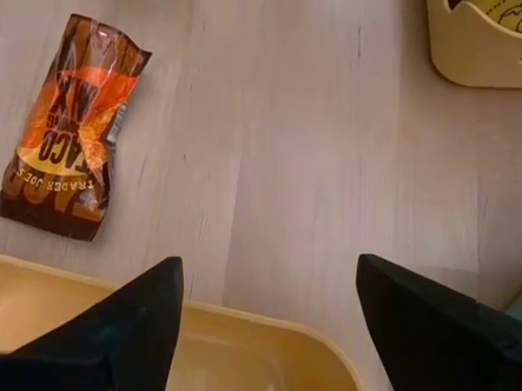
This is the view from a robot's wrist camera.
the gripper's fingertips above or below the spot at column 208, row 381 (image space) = above
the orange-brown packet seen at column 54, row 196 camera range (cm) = 21.4
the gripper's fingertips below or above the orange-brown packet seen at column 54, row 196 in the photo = below
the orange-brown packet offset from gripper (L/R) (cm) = left: 11.0
